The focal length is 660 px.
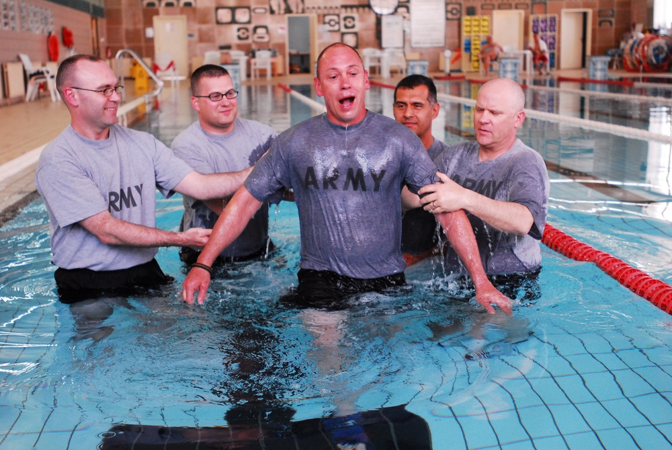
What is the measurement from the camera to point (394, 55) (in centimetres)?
2614

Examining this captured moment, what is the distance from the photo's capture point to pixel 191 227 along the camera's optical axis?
4.05 m

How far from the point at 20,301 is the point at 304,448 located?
235 centimetres

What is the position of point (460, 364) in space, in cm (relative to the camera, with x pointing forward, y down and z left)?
(285, 60, -54)

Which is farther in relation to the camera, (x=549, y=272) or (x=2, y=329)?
(x=549, y=272)

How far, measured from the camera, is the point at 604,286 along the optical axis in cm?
383

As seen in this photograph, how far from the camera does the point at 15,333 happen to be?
3.31 metres

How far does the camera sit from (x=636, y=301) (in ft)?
11.7

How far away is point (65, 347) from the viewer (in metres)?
3.09

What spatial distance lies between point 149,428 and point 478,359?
1386mm

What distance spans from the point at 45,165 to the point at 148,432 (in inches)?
55.9

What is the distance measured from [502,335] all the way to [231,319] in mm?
1343

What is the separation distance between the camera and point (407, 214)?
3979 mm

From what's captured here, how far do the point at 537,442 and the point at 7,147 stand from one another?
26.8ft

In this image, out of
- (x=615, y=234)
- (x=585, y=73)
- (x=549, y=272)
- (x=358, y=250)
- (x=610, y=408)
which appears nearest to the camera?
(x=610, y=408)

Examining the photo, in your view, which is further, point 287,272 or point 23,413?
point 287,272

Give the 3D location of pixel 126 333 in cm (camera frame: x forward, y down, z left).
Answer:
(319, 52, 101)

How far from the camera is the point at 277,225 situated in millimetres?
5754

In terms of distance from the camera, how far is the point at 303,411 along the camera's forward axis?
2.48 m

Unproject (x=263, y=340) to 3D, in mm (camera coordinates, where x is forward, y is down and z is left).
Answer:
(3094, 537, 338)

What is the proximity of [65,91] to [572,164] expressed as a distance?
19.9 ft

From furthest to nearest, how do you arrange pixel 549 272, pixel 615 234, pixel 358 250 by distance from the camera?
pixel 615 234 → pixel 549 272 → pixel 358 250

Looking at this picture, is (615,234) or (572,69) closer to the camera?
(615,234)
